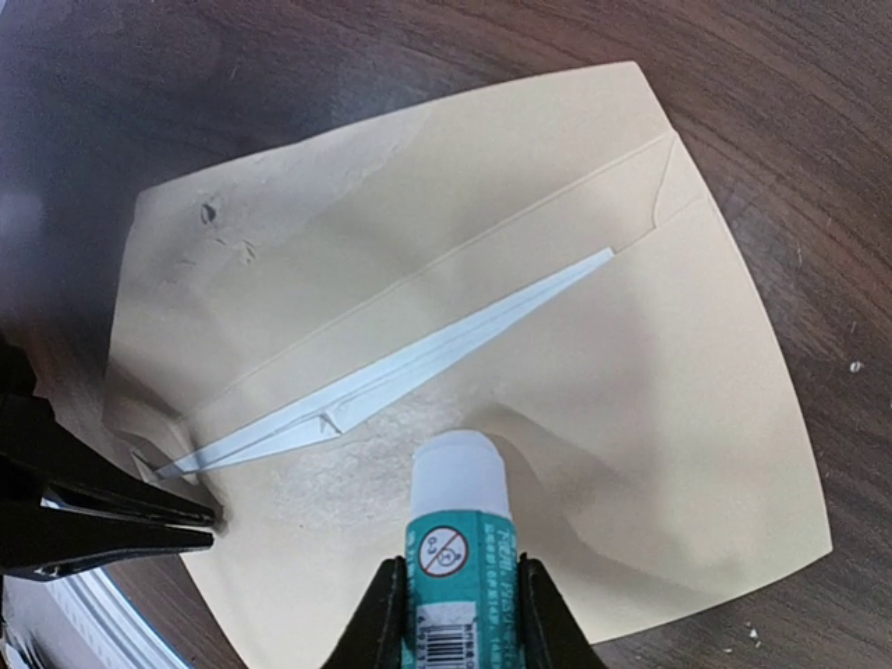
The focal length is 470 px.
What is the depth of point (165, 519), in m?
0.130
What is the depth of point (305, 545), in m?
0.135
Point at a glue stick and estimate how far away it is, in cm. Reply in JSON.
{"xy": [455, 488], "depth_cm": 9.0}
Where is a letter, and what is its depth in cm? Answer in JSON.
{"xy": [418, 365], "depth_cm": 11.6}
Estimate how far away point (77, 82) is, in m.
0.170
